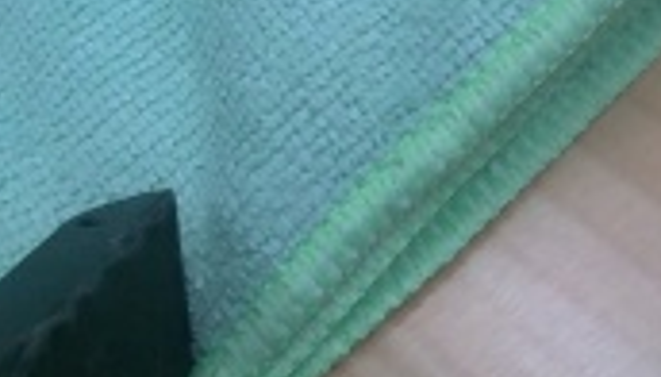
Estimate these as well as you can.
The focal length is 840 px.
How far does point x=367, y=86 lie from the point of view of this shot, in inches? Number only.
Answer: 4
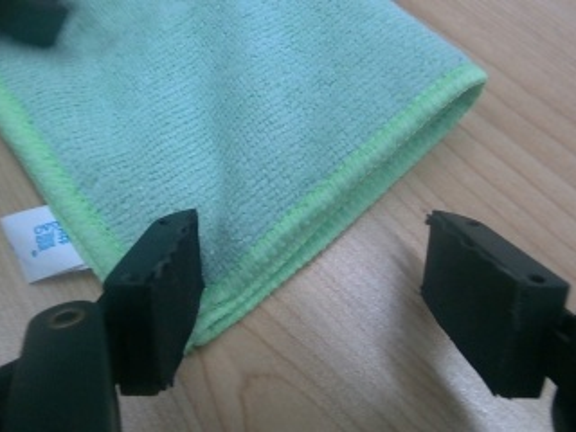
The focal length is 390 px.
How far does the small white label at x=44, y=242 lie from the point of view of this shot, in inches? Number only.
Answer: 4
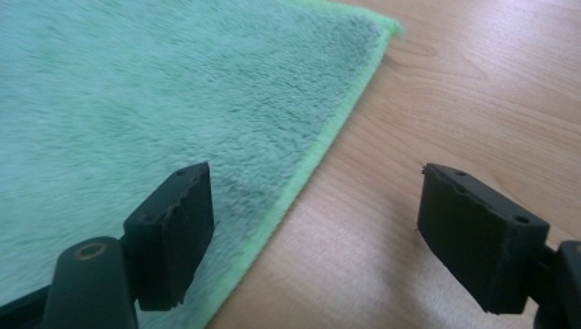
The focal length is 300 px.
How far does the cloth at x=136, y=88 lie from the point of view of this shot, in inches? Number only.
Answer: 5
